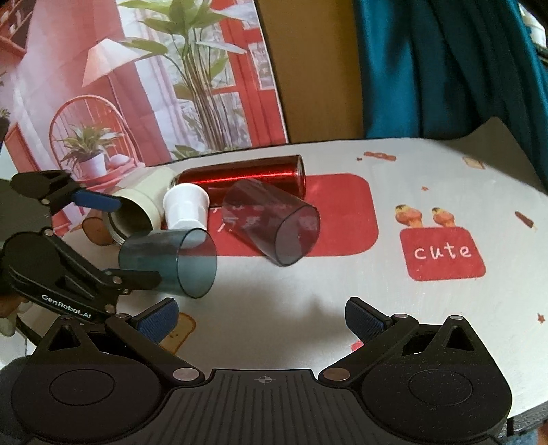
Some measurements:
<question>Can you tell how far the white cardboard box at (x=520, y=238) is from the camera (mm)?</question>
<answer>I don't see a white cardboard box.</answer>
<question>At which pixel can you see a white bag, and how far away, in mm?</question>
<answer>There isn't a white bag in this view.</answer>
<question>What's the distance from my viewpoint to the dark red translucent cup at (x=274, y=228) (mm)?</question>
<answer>223 mm</answer>
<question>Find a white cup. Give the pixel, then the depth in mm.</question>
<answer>(x=187, y=209), 293 mm</answer>
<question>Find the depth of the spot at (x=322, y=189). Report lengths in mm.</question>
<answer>349 mm</answer>
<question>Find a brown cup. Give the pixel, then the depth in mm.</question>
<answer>(x=94, y=233), 353 mm</answer>
